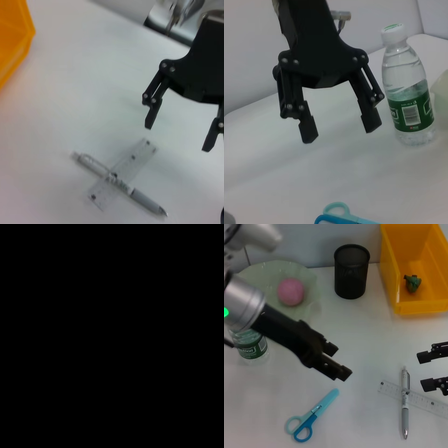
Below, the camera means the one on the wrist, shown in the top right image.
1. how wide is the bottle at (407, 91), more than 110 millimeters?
nope
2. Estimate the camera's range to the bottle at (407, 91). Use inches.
17.5 inches
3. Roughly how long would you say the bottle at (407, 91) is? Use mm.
179 millimeters
